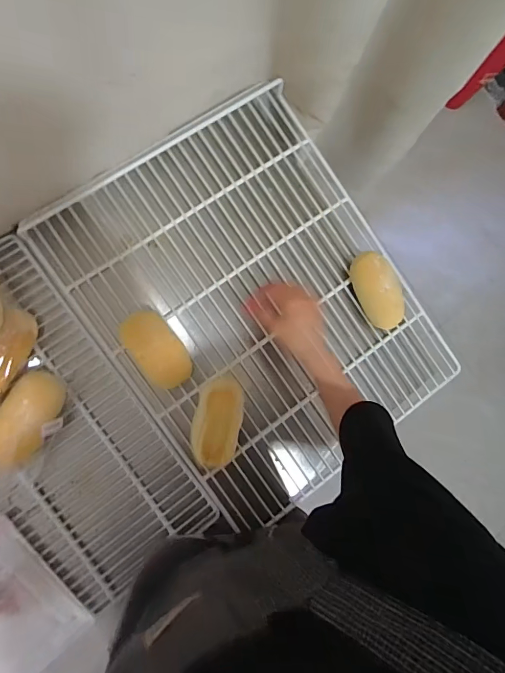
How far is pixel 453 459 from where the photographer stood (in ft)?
5.624

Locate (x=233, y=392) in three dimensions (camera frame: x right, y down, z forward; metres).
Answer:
(-0.029, 0.084, 0.591)

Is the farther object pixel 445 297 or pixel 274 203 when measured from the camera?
pixel 445 297

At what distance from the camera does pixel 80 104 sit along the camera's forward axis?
49.9cm

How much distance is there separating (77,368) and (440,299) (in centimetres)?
152.1

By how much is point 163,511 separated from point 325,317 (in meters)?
0.399

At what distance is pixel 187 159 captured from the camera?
63.4 cm

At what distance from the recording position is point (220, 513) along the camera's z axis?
0.604 meters

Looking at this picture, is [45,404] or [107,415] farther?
[107,415]

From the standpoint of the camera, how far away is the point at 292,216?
66.3 centimetres

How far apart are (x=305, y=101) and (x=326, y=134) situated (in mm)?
159

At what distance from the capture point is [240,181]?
2.131ft

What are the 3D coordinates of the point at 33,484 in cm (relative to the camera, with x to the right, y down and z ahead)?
(-31.1, 21.1, 55.9)

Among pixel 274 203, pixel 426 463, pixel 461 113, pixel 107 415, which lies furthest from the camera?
pixel 426 463

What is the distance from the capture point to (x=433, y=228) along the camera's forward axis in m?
1.667

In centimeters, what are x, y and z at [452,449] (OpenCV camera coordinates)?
(87.0, 49.1, 171.6)

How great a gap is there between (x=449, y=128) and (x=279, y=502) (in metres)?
1.674

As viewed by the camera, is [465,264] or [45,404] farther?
[465,264]

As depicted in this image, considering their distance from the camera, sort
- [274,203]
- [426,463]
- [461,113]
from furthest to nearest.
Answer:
[426,463]
[461,113]
[274,203]

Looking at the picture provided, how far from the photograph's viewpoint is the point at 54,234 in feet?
1.945

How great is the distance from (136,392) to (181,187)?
333mm

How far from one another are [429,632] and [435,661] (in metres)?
0.013

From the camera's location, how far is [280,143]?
0.664 metres
